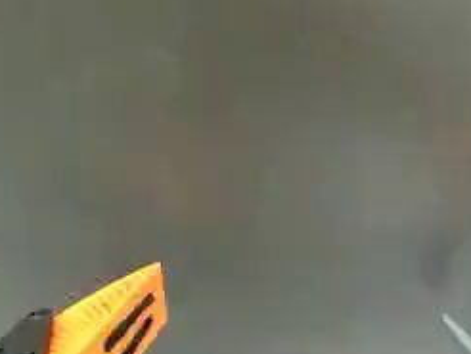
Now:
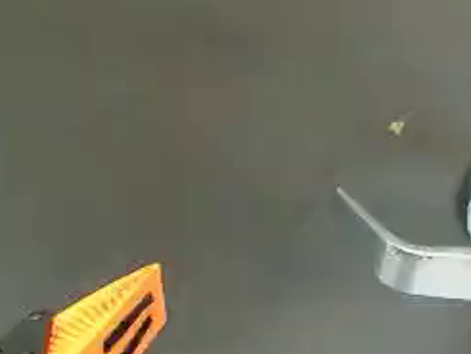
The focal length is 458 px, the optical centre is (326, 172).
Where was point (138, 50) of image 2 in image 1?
[190, 17]
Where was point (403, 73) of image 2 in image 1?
out of view
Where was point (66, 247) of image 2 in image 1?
[94, 270]
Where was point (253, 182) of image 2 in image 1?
[333, 197]
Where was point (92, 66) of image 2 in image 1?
[128, 38]
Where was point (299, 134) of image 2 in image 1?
[400, 136]
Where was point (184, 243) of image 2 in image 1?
[241, 269]
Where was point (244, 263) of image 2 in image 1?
[313, 294]
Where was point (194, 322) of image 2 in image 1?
out of view
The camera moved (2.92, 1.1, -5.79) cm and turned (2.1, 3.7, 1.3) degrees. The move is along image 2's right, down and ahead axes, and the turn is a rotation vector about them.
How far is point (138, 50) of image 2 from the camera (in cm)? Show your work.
Match in image 1: (190, 17)
Lens distortion: small
Without the rotation = (190, 17) rotated by (-2.1, -3.7, -1.3) degrees = (156, 36)
Disparity in x = 156 − 138 = 18 px
Pixels from centre = 156 − 326 = -170 px
Depth = (focal length × move right − pixels from centre × move ahead) / disparity = (458 × 2.92 − (-170) × (-5.79)) / 18 = (1337.36 − 984.3) / 18 = 353.06 / 18 = 19.6 cm
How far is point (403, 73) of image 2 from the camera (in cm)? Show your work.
Match in image 1: out of view, so can't triangulate
Depth by eye ≈ 21.8 cm
